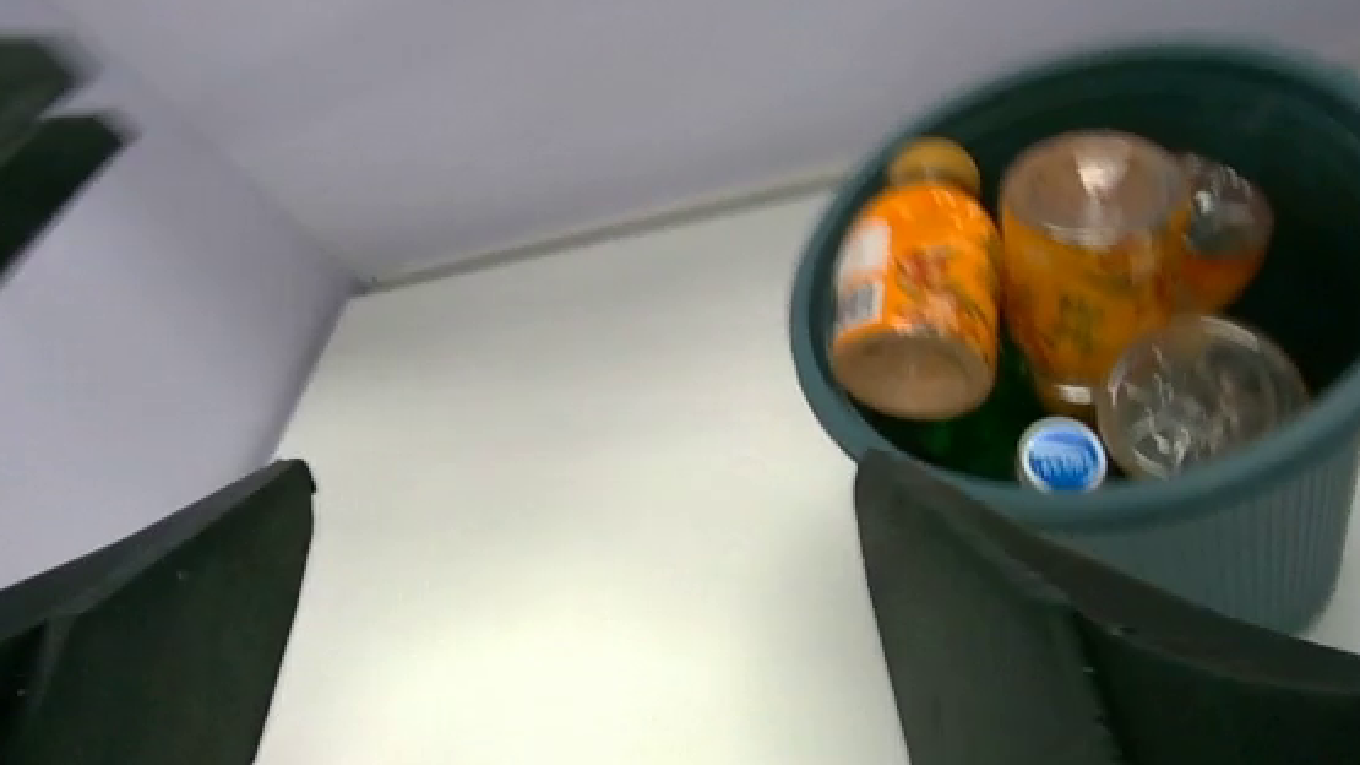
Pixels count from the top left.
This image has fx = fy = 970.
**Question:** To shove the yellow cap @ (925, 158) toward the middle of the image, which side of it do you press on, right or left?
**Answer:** right

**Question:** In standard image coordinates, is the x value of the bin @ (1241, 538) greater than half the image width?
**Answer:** yes

